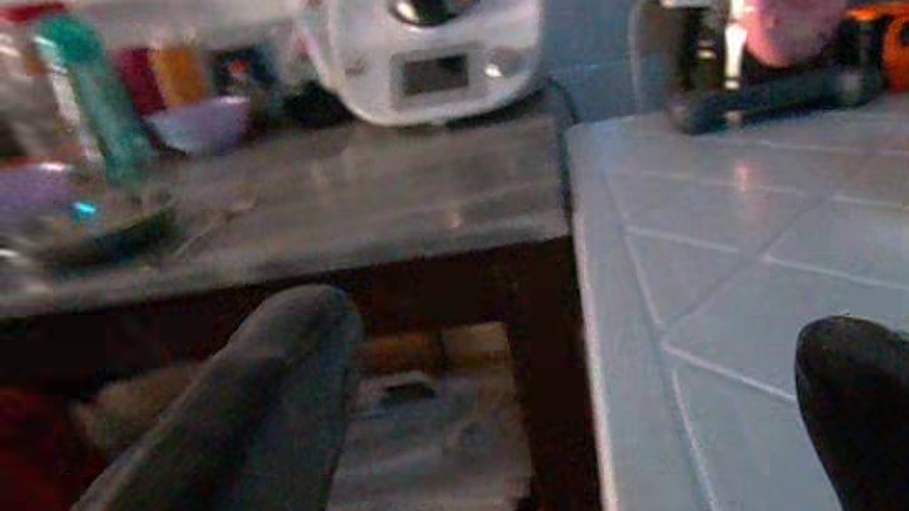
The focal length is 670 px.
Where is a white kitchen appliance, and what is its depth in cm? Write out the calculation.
Pixel: (428, 35)
Edges: (325, 8), (543, 8)
Size in pixels = 543 - 325 = 218 px
Actual size ~ 29.6 cm
Depth = focal length * actual size / size in pixels = 670 * 29.6 / 218 = 91.0 cm
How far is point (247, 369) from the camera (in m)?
0.073
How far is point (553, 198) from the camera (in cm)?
52.0
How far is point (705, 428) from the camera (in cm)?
23.8
